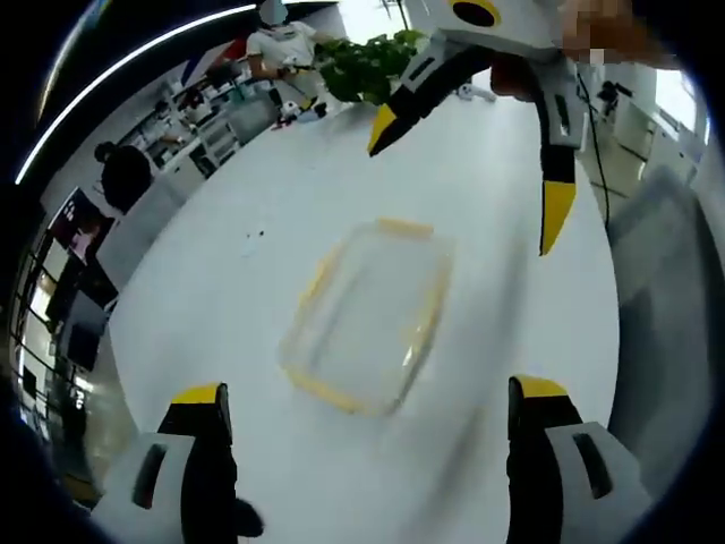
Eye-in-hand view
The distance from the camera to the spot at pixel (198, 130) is 173 centimetres.
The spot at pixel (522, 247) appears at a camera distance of 27 centimetres.
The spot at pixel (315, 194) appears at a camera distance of 44 centimetres.
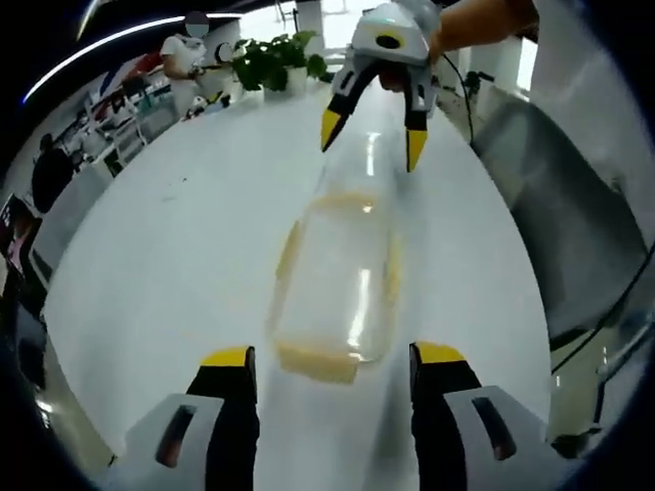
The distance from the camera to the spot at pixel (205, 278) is 21 centimetres.
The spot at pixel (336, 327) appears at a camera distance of 18 centimetres.
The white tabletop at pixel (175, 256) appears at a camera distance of 24 centimetres.
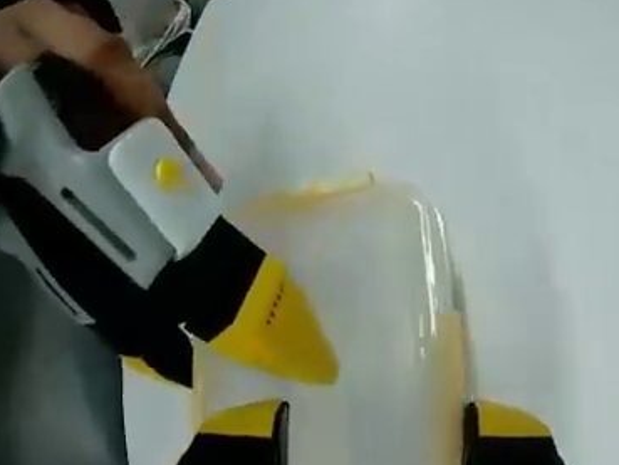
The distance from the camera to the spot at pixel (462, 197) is 20 centimetres.
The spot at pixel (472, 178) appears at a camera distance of 20 centimetres.
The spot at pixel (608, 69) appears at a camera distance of 17 centimetres.
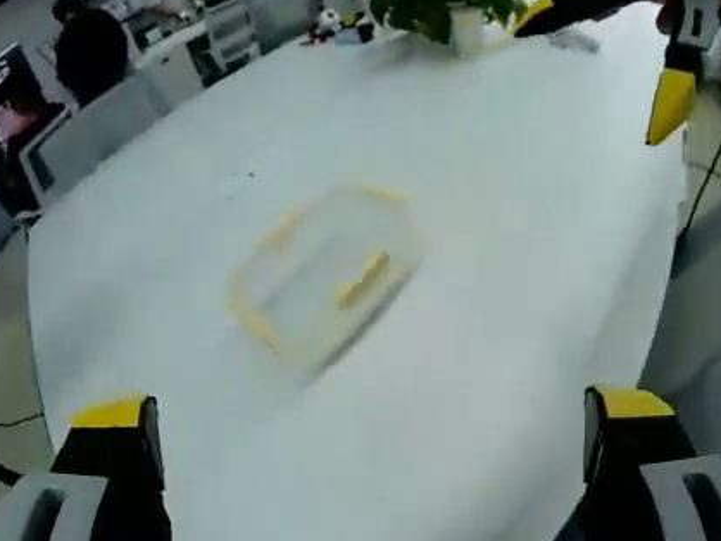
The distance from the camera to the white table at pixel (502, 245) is 37 centimetres.
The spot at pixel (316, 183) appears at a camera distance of 51 centimetres.
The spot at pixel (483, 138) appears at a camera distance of 49 centimetres.
